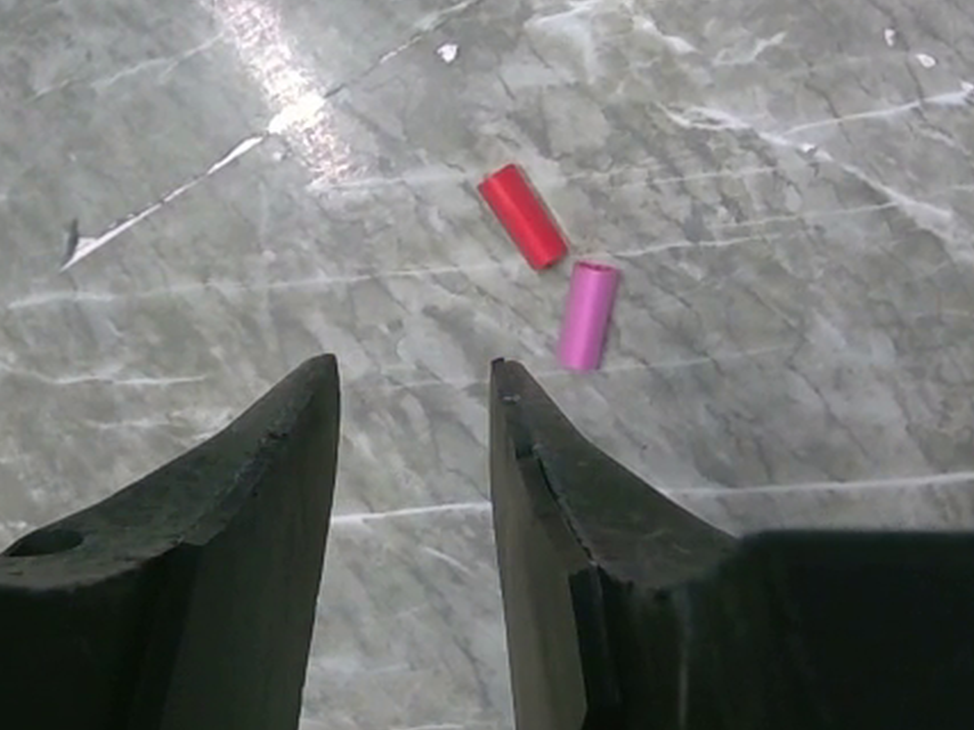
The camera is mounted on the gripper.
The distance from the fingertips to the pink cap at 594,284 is 11.9 cm.
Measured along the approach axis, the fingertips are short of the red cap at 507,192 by 10.1 cm.
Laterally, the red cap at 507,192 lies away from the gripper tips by 2.4 cm right.
